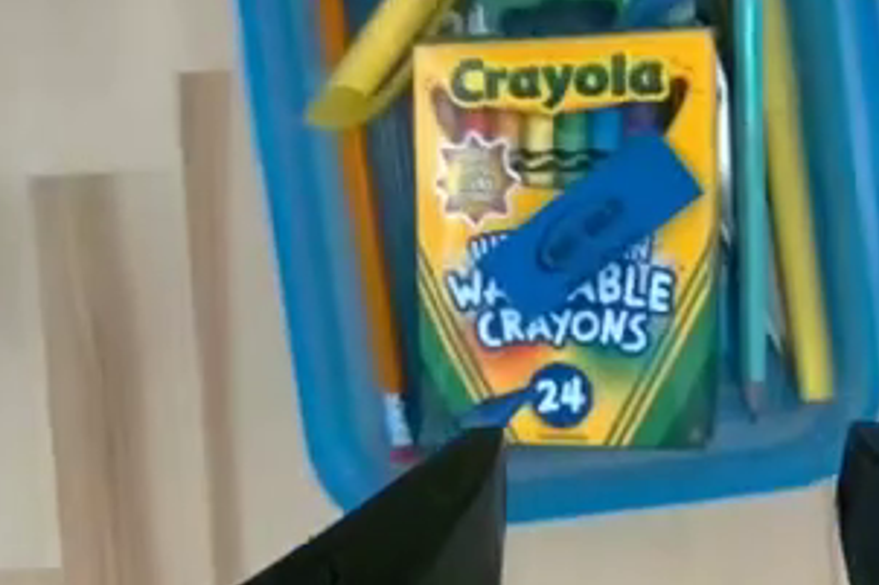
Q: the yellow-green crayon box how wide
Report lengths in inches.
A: About 2.8 inches.
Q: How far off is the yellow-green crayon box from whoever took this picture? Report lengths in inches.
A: About 8.8 inches.
